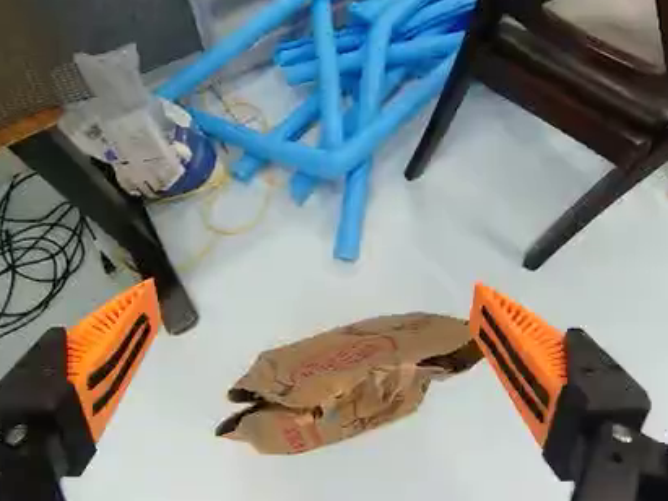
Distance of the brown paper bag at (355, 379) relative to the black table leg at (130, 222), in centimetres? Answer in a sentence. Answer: Taking depth into account, the black table leg at (130, 222) and the brown paper bag at (355, 379) are 52.1 cm apart.
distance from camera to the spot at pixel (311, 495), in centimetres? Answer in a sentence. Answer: Looking through the camera, the spot at pixel (311, 495) is about 75.1 cm away.
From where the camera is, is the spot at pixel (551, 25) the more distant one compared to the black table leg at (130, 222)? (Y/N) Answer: N
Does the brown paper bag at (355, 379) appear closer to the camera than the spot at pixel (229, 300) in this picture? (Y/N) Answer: Y
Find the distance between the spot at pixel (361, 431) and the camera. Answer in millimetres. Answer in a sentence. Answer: Along the camera's viewing axis, the spot at pixel (361, 431) is 776 mm out.
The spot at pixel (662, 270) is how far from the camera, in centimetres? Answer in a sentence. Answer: The spot at pixel (662, 270) has a depth from the camera of 96.7 cm.
